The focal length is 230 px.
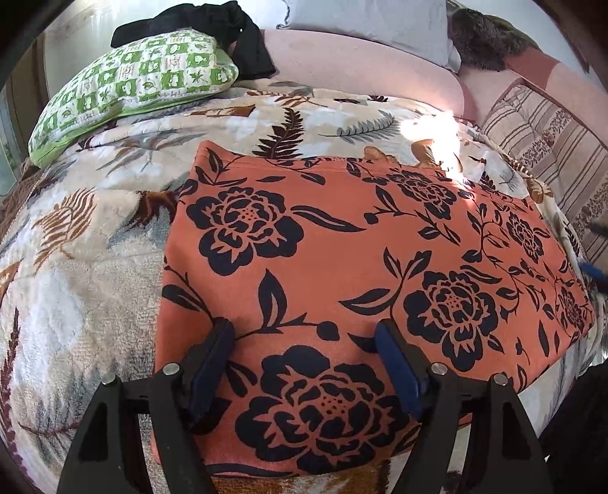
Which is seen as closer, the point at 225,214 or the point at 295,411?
the point at 295,411

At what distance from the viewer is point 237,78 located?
405 millimetres

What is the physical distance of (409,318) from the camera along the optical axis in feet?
0.397

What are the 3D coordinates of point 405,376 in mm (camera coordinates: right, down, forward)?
(39, 44, 75)

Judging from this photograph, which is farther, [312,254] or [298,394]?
[312,254]

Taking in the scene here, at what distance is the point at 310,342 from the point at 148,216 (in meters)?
0.182

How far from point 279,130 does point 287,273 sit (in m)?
0.266

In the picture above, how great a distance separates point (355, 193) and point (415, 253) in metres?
0.070

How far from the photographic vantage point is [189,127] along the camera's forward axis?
0.291m

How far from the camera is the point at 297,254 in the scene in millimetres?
139

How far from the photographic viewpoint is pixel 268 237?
5.66 inches

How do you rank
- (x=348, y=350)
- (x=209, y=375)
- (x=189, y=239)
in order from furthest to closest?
1. (x=189, y=239)
2. (x=348, y=350)
3. (x=209, y=375)

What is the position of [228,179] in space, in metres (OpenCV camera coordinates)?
(-0.061, -0.068, 0.178)

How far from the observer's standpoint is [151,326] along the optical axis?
12.1cm

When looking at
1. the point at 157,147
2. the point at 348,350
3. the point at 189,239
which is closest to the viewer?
the point at 348,350

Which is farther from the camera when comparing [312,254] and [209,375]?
[312,254]

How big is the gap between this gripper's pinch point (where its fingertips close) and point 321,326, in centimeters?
1.8

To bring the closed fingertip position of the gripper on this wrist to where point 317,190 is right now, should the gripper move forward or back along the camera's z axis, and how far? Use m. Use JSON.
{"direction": "forward", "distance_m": 0.047}

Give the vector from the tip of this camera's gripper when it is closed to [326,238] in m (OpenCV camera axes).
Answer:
(0.016, -0.050, 0.018)

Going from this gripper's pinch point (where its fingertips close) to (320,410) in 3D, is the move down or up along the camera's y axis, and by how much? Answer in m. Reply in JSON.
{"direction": "down", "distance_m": 0.032}

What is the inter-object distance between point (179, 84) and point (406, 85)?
0.571m

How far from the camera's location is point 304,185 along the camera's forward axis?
181 millimetres

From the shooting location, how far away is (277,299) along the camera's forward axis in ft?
0.401

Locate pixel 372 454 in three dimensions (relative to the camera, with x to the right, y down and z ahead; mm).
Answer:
(32, 88, 76)

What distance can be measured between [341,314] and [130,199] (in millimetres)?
219

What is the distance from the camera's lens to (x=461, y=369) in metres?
0.100

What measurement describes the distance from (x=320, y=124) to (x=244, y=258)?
315 millimetres
